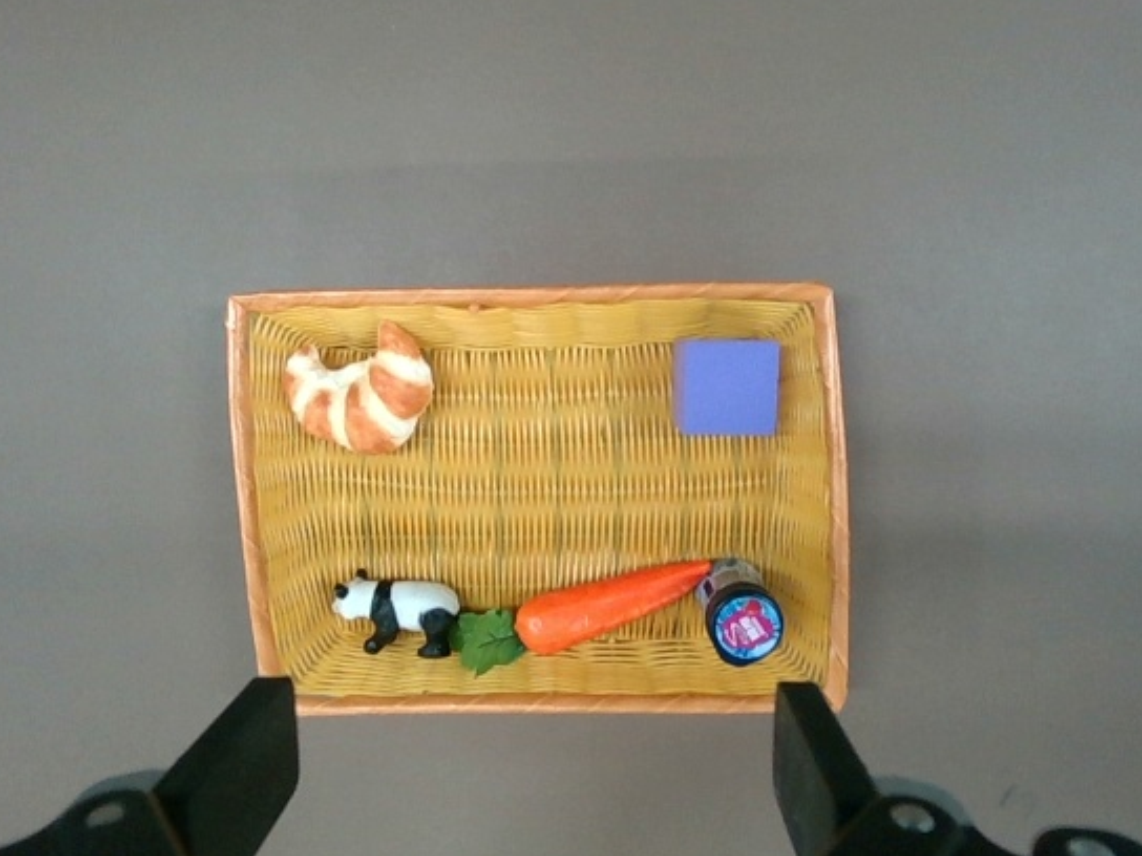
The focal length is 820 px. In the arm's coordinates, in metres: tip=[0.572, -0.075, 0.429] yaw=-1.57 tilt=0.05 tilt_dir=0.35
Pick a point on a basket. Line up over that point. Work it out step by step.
Basket: pixel (544, 475)
Spot straight below the gripper: (583, 484)
Error right in the image ≈ -0.028 m
Error up in the image ≈ 0.007 m
Image right, in the arm's axes = (cos(yaw), sin(yaw)) = (cos(-1.57), sin(-1.57)) = (0.001, -1.000)
Image up, in the arm's axes = (-sin(yaw), cos(yaw)) = (1.000, 0.001)
Move = error right × image right + error up × image up = -0.028 × (0.001, -1.000) + 0.007 × (1.000, 0.001) = (0.007, 0.028) m
Target = tip + move = (0.572, -0.075) + (0.007, 0.028) = (0.579, -0.047) m
Distance to move = √(0.007² + 0.028²) = 0.029 m
Lined up before the move (within 0.02 m)? 0.029 ≥ 0.02, so no
